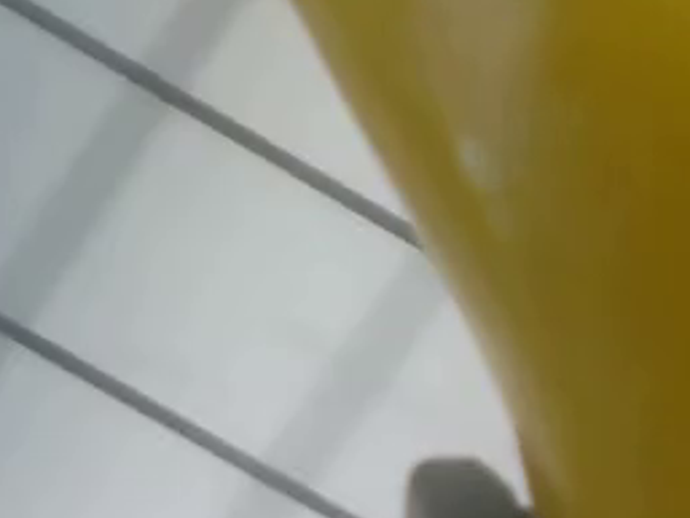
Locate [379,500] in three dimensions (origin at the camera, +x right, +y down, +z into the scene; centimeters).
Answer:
(0.5, 3.5, 23.8)

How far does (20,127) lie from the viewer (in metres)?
0.225

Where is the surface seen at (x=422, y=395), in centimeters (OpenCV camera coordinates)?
(1.1, 2.0, 23.8)

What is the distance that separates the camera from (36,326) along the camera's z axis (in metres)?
0.228

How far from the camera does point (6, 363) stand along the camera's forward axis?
0.228 meters

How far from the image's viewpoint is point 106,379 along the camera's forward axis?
231mm

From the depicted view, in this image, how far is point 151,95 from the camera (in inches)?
8.97

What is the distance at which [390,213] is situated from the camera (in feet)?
0.769

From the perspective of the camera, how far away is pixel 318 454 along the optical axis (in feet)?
0.776

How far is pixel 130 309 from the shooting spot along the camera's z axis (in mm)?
230

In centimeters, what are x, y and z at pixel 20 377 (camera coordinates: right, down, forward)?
(-4.6, 1.7, 22.9)

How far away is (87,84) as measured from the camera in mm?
226
